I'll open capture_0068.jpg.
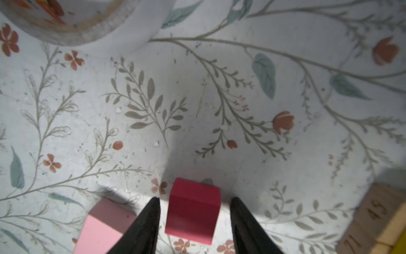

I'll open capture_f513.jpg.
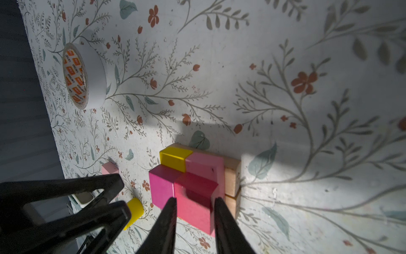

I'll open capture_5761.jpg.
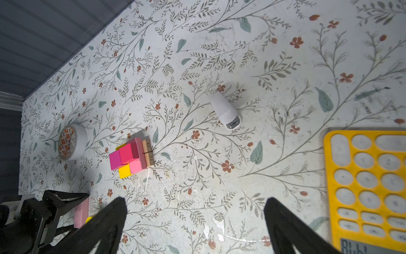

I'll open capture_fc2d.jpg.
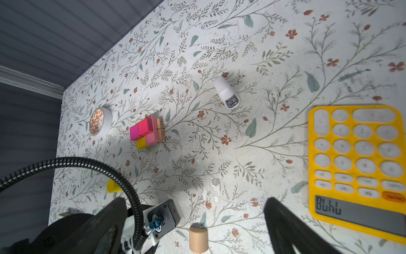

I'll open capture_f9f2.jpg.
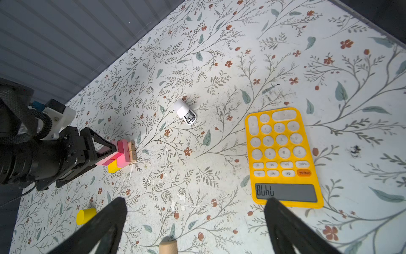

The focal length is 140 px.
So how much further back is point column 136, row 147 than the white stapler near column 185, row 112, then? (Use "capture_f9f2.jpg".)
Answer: ~3.4in
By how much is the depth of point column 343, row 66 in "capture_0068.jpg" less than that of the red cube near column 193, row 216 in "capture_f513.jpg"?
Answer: 1.2in
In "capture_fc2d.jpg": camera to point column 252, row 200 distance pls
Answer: ~9.0in
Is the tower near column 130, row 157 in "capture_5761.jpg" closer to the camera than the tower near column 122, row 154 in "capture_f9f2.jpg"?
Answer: yes
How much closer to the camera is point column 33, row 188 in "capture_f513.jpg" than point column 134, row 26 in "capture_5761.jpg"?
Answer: 10.7in
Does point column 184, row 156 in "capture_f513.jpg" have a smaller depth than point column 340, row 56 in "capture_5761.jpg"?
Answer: yes
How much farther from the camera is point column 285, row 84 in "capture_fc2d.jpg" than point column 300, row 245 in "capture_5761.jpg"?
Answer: 6.9in
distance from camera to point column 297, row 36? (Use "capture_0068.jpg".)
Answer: ~2.8in
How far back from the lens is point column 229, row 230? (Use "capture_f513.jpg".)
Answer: ~2.5in
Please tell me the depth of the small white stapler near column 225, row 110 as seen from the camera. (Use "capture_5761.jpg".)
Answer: ~7.8in
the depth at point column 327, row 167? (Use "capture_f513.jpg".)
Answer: ~3.5in
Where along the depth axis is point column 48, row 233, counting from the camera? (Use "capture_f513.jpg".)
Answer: ~2.8in
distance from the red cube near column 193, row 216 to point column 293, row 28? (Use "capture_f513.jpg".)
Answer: ~5.2in
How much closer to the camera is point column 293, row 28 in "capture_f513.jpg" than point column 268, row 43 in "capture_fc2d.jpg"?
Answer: 7.1in
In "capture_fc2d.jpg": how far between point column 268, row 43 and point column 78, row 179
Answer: ~26.4in
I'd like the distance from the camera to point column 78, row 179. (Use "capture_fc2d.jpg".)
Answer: ~19.3in
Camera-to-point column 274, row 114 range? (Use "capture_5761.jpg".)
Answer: ~8.5in
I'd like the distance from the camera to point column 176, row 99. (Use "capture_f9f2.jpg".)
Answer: ~14.4in
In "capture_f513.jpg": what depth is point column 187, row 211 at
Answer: ~4.1in
